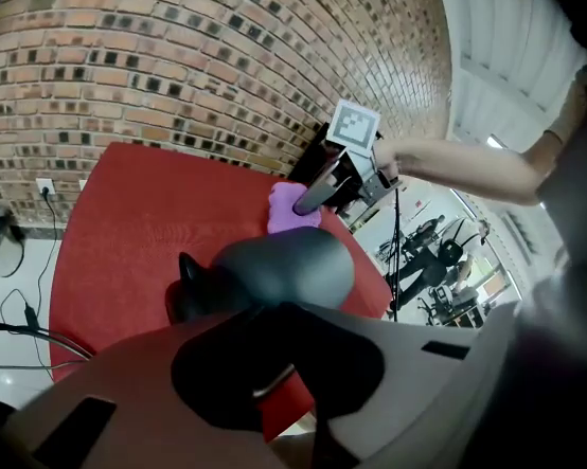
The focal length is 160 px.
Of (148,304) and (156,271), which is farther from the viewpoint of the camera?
(156,271)

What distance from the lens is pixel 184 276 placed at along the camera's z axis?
0.102 m

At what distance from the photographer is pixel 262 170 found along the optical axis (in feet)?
2.774

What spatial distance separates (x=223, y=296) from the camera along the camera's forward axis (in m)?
0.111

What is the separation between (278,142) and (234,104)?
30.1 cm

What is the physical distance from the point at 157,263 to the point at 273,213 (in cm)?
19.5

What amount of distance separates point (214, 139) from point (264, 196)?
40.2 cm

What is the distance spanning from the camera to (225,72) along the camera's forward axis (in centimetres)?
36.1

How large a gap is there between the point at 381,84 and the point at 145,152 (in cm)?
124.9

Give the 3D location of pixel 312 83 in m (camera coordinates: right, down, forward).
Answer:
(0.105, -0.680, 0.543)

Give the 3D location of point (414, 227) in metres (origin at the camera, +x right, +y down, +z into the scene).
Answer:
(3.312, -0.137, 3.881)

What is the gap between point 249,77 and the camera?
41.8 cm

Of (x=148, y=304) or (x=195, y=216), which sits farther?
(x=195, y=216)

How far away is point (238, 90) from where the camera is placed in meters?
0.441

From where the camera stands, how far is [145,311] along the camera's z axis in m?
0.130

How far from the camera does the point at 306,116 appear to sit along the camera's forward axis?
68.6cm

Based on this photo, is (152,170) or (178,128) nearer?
(152,170)

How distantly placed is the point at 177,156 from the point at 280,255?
0.405 m

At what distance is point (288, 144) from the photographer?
0.782m

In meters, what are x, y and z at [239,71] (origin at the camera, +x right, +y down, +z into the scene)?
(-0.177, -0.586, 0.381)

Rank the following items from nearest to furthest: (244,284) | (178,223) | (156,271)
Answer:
(244,284) < (156,271) < (178,223)

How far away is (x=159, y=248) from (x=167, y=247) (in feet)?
0.041

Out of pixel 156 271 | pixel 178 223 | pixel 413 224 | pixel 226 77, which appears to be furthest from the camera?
pixel 413 224
